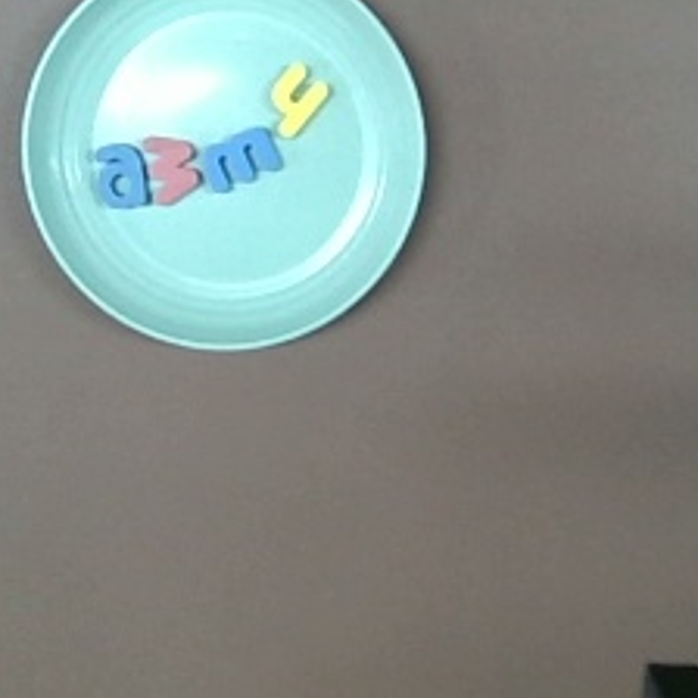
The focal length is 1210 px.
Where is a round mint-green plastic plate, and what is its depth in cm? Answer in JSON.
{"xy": [219, 204], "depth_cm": 62.0}
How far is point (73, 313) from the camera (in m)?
0.631
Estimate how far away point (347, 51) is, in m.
0.606
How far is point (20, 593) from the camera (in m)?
0.649
